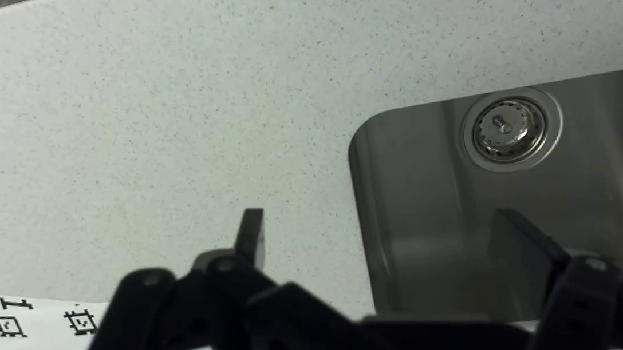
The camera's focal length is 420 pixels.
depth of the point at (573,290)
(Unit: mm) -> 100
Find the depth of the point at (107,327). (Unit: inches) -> 3.5
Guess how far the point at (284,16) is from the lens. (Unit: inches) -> 13.3
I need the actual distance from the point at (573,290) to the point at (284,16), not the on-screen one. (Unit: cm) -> 29.6
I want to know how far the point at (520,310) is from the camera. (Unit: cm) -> 49.5
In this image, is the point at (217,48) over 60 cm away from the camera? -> No.
